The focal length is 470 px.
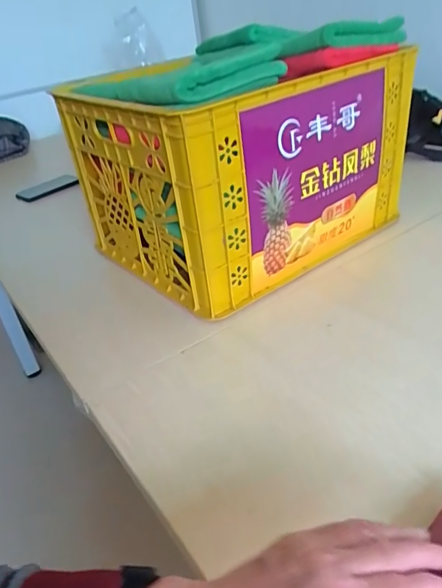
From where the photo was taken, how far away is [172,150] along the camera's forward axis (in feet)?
1.812

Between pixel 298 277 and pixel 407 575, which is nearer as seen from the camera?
pixel 407 575

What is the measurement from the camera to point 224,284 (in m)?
0.658

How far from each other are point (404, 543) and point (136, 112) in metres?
0.528

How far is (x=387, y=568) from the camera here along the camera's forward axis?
273 mm

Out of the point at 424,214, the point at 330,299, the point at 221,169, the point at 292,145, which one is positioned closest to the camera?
the point at 221,169

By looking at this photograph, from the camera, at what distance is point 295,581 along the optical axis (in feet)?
0.850

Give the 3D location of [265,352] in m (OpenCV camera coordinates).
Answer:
(0.058, 0.076, 0.607)

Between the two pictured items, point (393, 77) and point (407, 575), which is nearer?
point (407, 575)

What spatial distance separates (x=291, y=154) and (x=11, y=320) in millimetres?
1646

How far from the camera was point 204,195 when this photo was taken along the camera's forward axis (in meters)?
0.575

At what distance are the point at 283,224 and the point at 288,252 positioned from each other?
0.169ft

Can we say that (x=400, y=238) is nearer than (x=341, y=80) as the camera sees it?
No

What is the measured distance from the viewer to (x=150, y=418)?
2.082 feet

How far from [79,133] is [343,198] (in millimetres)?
468

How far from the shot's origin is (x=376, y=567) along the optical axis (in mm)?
271

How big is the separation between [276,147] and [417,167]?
682mm

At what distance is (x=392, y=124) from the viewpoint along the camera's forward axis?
0.796 m

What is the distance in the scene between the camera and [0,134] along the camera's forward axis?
69.29 inches

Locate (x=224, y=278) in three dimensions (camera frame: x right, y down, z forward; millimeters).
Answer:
(5, -21, 650)

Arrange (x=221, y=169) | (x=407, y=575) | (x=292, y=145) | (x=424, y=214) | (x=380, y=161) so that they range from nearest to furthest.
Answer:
(x=407, y=575)
(x=221, y=169)
(x=292, y=145)
(x=380, y=161)
(x=424, y=214)

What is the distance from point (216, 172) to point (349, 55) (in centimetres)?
31.3

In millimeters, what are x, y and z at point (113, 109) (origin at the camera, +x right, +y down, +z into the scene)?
(-146, -252, 642)
